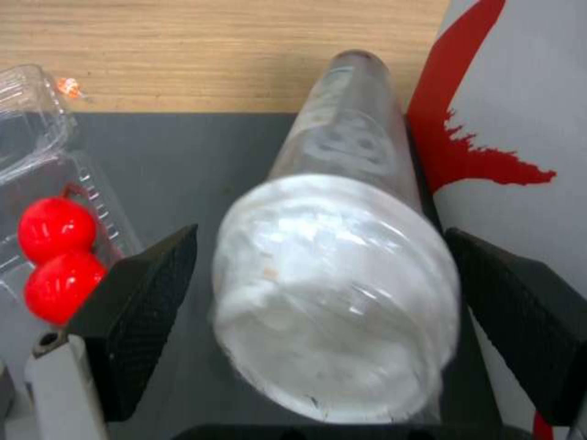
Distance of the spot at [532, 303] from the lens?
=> Its depth is about 78 mm.
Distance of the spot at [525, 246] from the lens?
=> Its depth is about 112 mm.
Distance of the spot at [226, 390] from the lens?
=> Its depth is about 138 mm.
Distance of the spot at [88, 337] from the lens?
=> Its depth is about 66 mm.
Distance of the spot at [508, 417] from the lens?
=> Its depth is about 134 mm.
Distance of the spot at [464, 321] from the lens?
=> Its depth is about 164 mm.
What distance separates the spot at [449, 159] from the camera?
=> Looks like 171 mm.
